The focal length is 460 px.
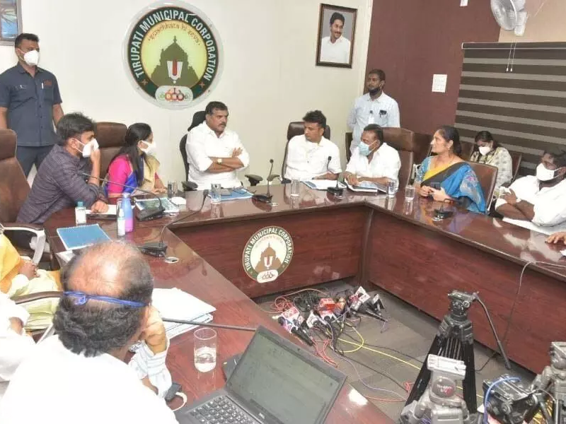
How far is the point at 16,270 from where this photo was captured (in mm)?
1786

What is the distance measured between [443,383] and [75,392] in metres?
0.71

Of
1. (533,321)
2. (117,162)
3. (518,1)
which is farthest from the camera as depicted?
(518,1)

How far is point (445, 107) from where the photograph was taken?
16.2 ft

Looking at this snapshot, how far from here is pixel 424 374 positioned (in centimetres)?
148

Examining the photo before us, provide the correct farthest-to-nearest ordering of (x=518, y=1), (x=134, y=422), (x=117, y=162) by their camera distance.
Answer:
1. (x=518, y=1)
2. (x=117, y=162)
3. (x=134, y=422)

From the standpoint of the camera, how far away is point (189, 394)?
1.20 m

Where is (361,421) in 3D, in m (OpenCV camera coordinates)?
(0.19, 0.51, 1.13)

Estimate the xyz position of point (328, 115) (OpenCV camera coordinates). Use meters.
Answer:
(0.53, -1.12, 5.38)

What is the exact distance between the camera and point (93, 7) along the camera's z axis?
387 cm

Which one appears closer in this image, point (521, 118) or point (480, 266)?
point (480, 266)

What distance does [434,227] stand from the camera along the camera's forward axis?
2689mm

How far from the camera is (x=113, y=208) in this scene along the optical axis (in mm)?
2548

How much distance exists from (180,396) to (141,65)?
3.62m

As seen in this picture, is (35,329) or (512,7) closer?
(35,329)

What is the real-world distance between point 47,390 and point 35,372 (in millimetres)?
46

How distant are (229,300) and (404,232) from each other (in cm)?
161

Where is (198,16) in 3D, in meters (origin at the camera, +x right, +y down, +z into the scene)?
(-0.79, -1.82, 4.32)

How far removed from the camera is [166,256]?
6.59ft

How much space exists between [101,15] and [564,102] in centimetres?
401

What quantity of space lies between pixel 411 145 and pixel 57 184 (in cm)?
283

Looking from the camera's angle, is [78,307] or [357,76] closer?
[78,307]

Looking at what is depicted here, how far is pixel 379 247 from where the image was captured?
316cm
